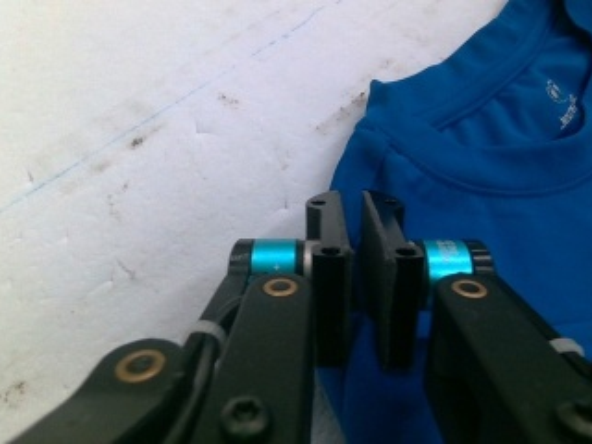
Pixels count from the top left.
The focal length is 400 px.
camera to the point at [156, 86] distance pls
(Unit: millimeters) It's 135 mm away.
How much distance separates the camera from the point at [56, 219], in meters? The depth is 0.111 m.
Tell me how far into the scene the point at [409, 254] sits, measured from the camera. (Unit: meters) Looks like 0.081 m.
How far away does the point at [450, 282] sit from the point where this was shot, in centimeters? Estimated at 7.5 cm.
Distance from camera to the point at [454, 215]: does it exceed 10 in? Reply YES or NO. NO.
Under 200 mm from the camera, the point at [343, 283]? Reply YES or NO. YES.
